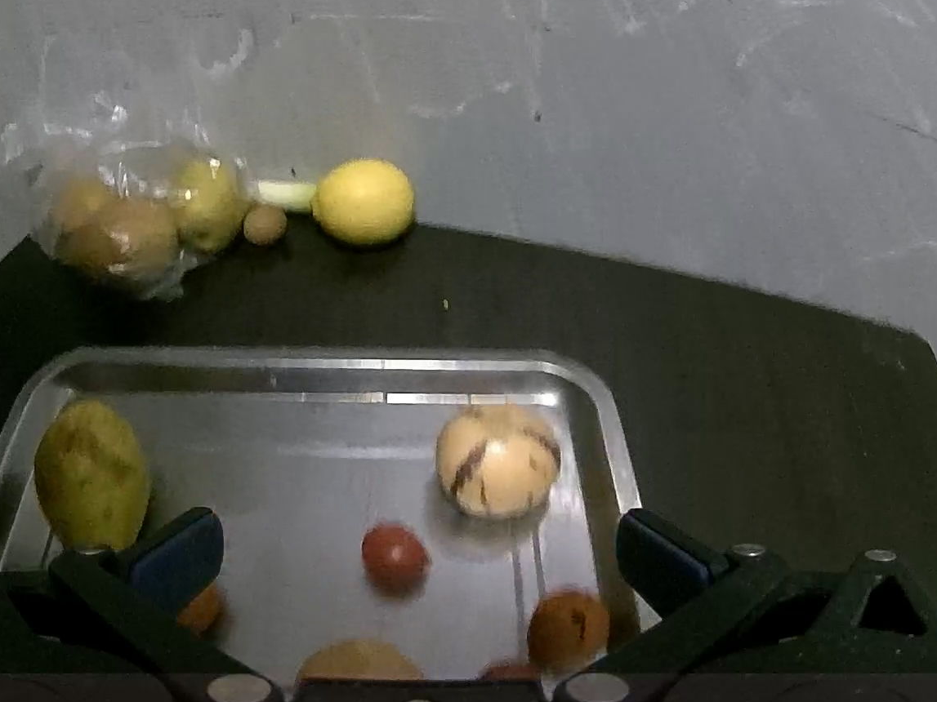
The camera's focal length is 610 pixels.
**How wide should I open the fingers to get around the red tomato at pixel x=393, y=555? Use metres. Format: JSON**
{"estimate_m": 0.026}

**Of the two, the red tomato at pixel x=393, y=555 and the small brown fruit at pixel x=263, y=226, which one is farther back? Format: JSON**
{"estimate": "small brown fruit"}

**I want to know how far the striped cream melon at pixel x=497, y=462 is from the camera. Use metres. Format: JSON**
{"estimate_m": 0.228}

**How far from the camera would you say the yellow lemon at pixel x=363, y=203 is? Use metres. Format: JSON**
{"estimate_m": 0.353}

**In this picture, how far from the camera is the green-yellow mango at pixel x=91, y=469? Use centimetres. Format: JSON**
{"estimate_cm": 21.0}

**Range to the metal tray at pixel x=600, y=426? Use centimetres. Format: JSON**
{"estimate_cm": 27.0}

